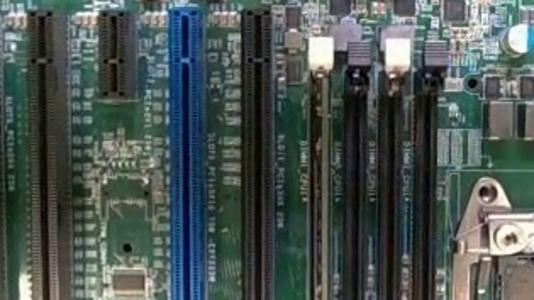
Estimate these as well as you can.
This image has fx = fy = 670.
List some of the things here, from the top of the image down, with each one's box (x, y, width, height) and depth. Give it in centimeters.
1. black expansion slot: [98, 10, 41, 90], 18.9 cm
2. white plastic connector: [307, 36, 27, 37], 18.0 cm
3. white plastic connector: [383, 37, 29, 39], 17.6 cm

